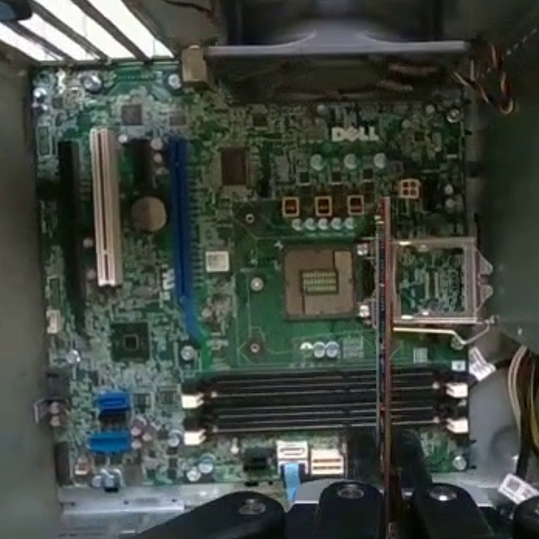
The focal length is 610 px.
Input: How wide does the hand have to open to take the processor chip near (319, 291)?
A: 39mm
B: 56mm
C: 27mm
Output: A: 39mm
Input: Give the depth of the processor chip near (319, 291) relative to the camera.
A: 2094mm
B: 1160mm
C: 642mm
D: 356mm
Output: D: 356mm
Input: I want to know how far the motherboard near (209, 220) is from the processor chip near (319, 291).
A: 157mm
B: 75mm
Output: B: 75mm
